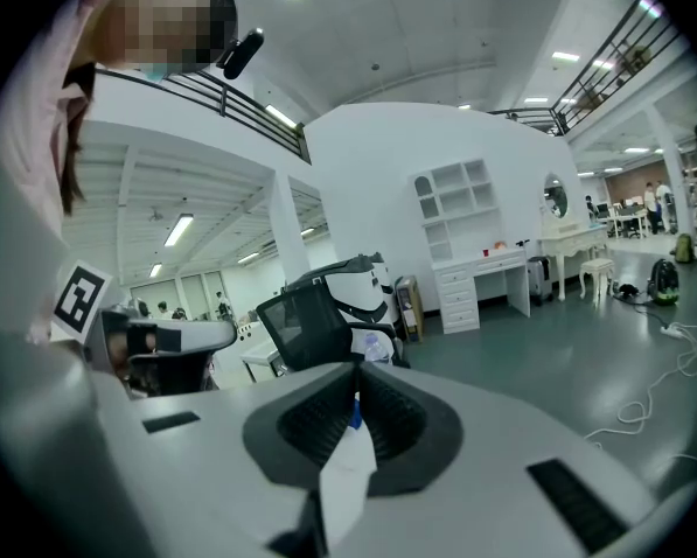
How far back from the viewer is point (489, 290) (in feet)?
6.271

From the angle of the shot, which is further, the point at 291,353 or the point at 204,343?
the point at 291,353

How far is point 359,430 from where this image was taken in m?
0.341

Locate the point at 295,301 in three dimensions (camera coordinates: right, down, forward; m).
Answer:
(-0.321, 0.139, 1.047)

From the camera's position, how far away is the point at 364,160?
220.9 cm

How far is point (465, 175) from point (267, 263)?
19.398 ft

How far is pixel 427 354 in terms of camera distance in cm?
149.9

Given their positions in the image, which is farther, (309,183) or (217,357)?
(217,357)

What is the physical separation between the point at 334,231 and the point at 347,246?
1.036 ft

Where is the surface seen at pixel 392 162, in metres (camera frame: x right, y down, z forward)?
(0.586, -1.573, 2.062)

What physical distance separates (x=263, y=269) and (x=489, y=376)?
649.1 cm

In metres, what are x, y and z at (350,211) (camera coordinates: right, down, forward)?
(0.030, -0.976, 2.448)

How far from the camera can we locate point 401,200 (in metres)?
2.125

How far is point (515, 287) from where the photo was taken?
5.093ft

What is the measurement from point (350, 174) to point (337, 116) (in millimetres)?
1124

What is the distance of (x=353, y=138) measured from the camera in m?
2.205

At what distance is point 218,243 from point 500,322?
5.676 m

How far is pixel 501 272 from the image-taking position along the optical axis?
1804 millimetres

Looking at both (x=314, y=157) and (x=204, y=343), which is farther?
(x=314, y=157)

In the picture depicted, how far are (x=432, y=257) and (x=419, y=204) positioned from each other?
644 millimetres

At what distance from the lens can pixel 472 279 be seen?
150.0cm

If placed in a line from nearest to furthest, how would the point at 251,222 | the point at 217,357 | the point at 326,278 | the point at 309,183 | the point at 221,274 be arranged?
the point at 326,278, the point at 309,183, the point at 217,357, the point at 251,222, the point at 221,274

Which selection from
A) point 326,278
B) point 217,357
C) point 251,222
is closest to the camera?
point 326,278
